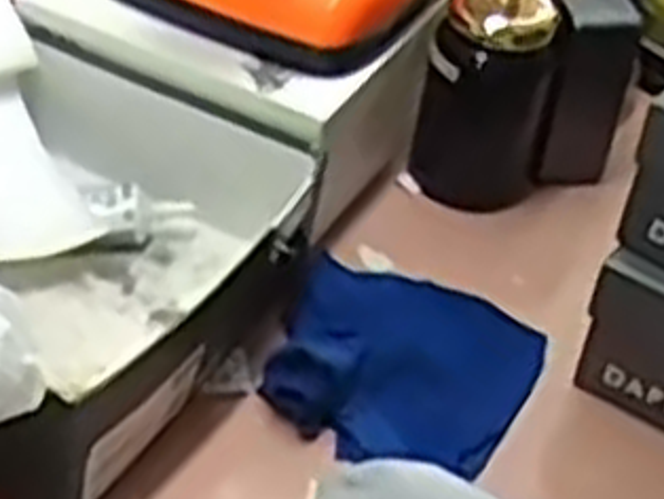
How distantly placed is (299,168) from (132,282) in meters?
0.12

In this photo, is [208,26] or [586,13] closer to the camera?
[208,26]

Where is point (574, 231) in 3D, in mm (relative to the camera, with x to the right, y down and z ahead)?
(155, -12, 1014)

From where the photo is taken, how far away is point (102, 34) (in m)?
0.92

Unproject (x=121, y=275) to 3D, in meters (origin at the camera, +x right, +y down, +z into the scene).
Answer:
(-0.125, 0.016, 0.907)

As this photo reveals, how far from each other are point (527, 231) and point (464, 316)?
0.14m

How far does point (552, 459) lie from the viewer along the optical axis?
0.86 m

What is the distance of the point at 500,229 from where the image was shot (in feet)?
3.34

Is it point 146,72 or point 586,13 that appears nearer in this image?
point 146,72

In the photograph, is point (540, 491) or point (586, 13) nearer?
point (540, 491)

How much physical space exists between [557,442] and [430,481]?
16.1 centimetres

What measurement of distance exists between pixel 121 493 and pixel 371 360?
0.512ft

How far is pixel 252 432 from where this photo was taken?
2.780ft

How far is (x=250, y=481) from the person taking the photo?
0.82 m

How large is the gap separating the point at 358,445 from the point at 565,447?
119mm

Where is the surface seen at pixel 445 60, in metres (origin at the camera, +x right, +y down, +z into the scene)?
(0.069, -0.117, 0.952)

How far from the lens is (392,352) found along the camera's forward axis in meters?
0.86

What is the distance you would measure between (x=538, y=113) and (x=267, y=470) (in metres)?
0.30

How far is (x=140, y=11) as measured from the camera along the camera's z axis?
927 millimetres

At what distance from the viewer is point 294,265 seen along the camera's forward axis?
0.91 metres

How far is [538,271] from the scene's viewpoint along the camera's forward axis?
1004mm
